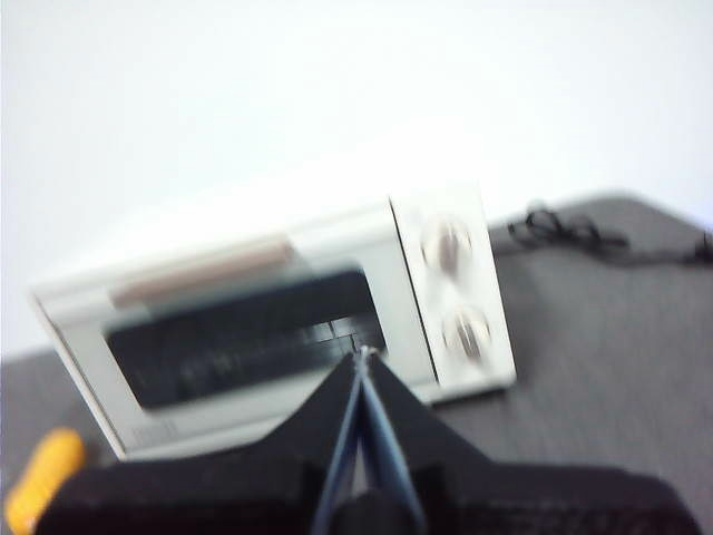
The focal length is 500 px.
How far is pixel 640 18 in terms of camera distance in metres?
0.753

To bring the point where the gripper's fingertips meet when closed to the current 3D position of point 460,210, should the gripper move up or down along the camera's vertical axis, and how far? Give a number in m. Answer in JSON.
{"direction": "up", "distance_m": 0.067}

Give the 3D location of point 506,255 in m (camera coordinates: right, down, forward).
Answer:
(0.203, -0.014, 0.725)

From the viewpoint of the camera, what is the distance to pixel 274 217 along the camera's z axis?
0.394 meters

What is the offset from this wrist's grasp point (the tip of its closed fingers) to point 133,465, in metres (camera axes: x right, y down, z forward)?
(-0.026, -0.004, -0.077)

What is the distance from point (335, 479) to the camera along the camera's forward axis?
85 mm

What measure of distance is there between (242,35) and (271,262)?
1.631 feet

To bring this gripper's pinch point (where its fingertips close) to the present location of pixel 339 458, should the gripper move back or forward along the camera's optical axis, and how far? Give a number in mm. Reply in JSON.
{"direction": "back", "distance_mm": 48}

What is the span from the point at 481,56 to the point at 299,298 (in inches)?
21.19

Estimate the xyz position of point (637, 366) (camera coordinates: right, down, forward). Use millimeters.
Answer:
(237, 87, 439)

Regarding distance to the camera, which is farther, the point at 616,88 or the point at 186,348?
the point at 616,88

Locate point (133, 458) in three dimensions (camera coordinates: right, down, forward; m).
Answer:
(-0.210, 0.175, 0.457)

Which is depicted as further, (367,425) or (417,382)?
(417,382)

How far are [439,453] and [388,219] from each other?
0.299 meters

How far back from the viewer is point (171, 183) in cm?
79.4

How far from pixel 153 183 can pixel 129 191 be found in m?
0.039

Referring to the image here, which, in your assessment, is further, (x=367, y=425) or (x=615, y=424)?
(x=615, y=424)

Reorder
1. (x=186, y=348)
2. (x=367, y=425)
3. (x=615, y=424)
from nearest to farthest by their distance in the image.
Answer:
(x=367, y=425), (x=615, y=424), (x=186, y=348)

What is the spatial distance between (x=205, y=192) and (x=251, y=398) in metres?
0.459

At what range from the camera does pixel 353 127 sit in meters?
0.781

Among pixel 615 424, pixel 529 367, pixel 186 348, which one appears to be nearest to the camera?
pixel 615 424

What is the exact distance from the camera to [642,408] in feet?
1.290

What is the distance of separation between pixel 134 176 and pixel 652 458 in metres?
0.760

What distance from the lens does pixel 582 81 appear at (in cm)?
78.1

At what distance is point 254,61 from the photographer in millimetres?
735

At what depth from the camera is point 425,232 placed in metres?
0.377

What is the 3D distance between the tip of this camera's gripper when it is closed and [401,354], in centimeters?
29.4
